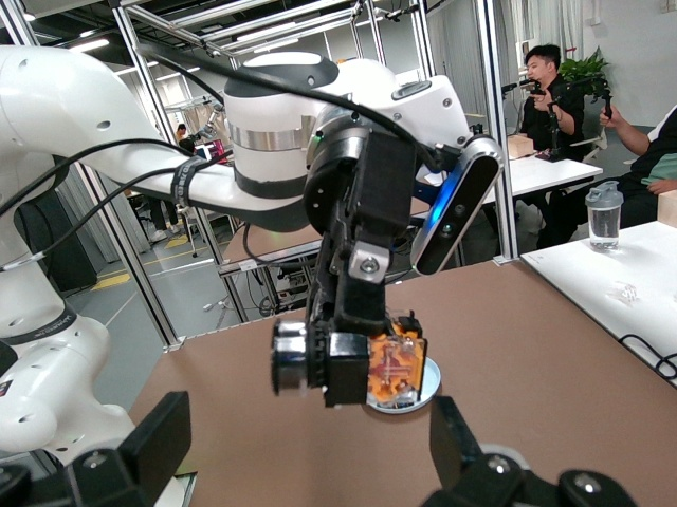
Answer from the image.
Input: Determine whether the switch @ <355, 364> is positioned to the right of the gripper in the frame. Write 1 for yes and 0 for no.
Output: 1
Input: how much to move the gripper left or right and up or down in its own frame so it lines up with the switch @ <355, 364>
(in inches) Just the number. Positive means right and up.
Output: [0.8, -0.9]
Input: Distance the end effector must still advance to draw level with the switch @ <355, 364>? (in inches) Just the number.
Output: 3.8
